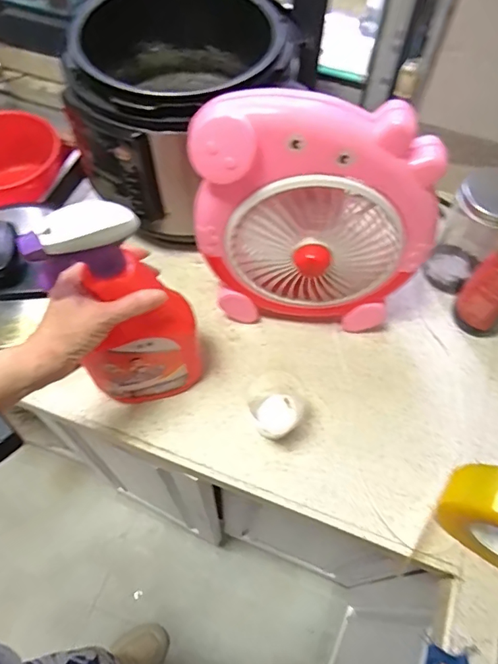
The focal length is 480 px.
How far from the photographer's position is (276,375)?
577 millimetres

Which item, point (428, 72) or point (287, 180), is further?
point (428, 72)

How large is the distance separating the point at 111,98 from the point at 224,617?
1190 mm

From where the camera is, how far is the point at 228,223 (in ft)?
1.634

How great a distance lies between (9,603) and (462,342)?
1.236 meters

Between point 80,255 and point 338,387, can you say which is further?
point 338,387

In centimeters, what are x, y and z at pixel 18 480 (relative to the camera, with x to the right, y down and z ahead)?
(-64.1, 41.3, 134.4)

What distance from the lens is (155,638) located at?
1158 millimetres

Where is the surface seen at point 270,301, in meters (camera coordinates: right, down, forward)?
(0.027, -0.039, 0.610)

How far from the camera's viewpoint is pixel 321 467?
548 millimetres

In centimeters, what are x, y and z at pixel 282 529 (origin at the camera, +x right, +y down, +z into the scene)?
(7.5, 43.8, 107.2)

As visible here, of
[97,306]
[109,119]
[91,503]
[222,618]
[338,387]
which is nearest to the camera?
[97,306]

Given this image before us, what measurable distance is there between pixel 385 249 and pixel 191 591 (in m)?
1.087

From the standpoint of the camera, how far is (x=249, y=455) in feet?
1.810

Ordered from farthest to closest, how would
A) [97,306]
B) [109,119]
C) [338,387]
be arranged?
[338,387], [109,119], [97,306]

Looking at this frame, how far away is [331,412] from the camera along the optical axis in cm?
57.9

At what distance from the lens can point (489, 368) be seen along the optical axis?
624mm

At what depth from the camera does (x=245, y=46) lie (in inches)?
27.00

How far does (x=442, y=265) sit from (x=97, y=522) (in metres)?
1.117

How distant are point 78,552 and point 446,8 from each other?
1.380 m

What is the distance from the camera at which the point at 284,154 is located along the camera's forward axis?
0.424 m

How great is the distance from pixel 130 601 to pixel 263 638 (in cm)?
34.6

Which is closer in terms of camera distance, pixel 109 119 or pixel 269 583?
pixel 109 119
